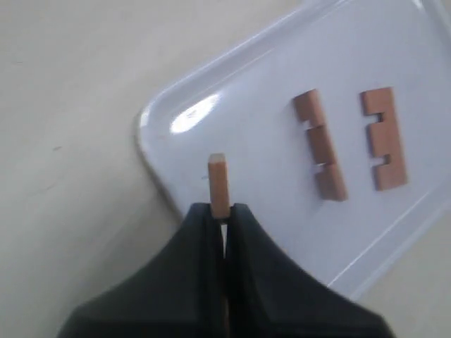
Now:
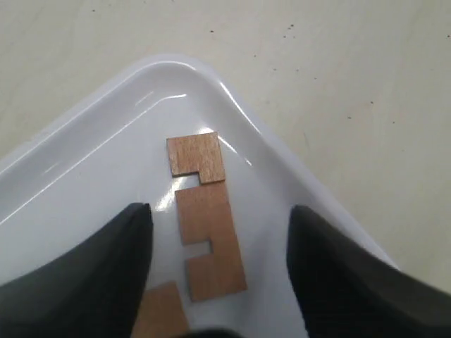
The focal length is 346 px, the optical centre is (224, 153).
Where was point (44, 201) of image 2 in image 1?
[318, 27]
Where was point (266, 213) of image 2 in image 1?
[430, 63]
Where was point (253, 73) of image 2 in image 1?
out of view
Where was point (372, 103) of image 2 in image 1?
out of view
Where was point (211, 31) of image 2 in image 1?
out of view
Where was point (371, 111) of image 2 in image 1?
out of view
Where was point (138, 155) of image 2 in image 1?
[367, 13]
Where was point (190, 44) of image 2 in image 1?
out of view
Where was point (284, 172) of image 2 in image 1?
[442, 42]
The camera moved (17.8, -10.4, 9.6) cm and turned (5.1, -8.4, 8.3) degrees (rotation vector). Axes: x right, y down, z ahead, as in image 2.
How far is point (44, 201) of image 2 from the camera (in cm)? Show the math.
In image 1: (318, 27)
Lens distortion: small
Without the rotation = (318, 27) rotated by (-5.1, 8.4, -8.3) degrees = (353, 40)
Disparity in x = 353 - 44 = 309 px
Pixels from centre = 353 - 224 = 129 px
Depth = (focal length * move right - pixels from centre * move ahead) / disparity = (346 * 17.8 - 129 * 9.6) / 309 = (6158.8 - 1238.4) / 309 = 4920.4 / 309 = 15.9 cm
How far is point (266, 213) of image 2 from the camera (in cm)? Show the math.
In image 1: (430, 63)
Lens distortion: small
Without the rotation = (430, 63) rotated by (-5.1, 8.4, -8.3) degrees = (484, 53)
Disparity in x = 484 - 266 = 218 px
Pixels from centre = 484 - 224 = 260 px
Depth = (focal length * move right - pixels from centre * move ahead) / disparity = (346 * 17.8 - 260 * 9.6) / 218 = (6158.8 - 2496) / 218 = 3662.8 / 218 = 16.8 cm
